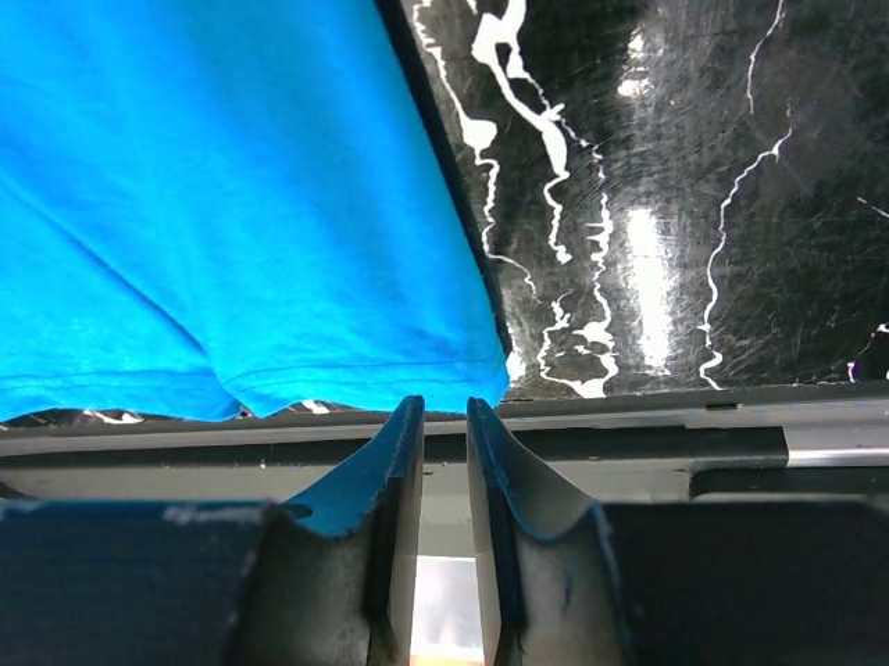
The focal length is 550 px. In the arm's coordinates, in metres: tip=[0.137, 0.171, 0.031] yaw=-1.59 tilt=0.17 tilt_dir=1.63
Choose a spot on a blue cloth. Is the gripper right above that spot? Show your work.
Blue cloth: at (229, 225)
Going straight down, the gripper lands at: (454, 358)
Gap right in the image ≈ -0.057 m
Gap up in the image ≈ 0.040 m
Image right, in the arm's axes = (cos(yaw), sin(yaw)) = (cos(-1.59), sin(-1.59)) = (-0.019, -1.000)
Image up, in the arm's axes = (-sin(yaw), cos(yaw)) = (1.000, -0.019)
Move = gap right × image right + gap up × image up = -0.057 × (-0.019, -1.000) + 0.040 × (1.000, -0.019) = (0.041, 0.056) m
Goal = tip + move = (0.137, 0.171) + (0.041, 0.056) = (0.178, 0.227) m
Length of the move = √(0.041² + 0.056²) = 0.069 m
Lined up (within 0.02 m)? 0.069 ≥ 0.02, so no
